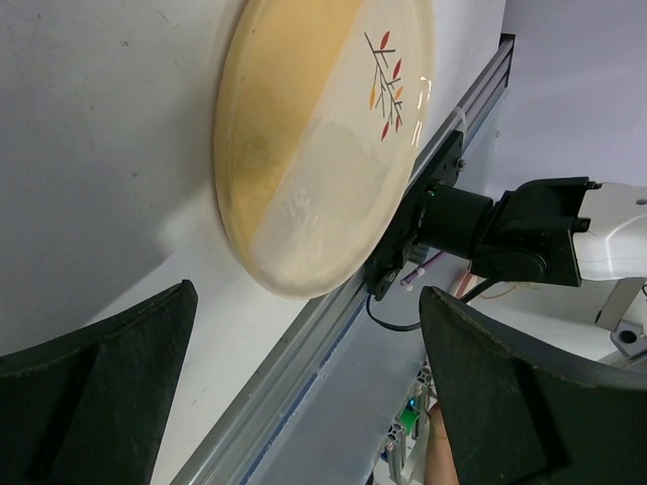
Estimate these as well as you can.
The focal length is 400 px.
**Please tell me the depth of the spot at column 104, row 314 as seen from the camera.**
Roughly 14.8 centimeters from the viewpoint.

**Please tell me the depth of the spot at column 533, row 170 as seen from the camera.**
Roughly 62.5 centimeters from the viewpoint.

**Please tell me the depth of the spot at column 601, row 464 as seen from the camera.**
Roughly 5.6 centimeters from the viewpoint.

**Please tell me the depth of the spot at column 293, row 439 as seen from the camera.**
Roughly 34.3 centimeters from the viewpoint.

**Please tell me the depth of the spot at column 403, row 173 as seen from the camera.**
Roughly 31.9 centimeters from the viewpoint.

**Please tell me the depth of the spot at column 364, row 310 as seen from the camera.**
Roughly 38.2 centimeters from the viewpoint.

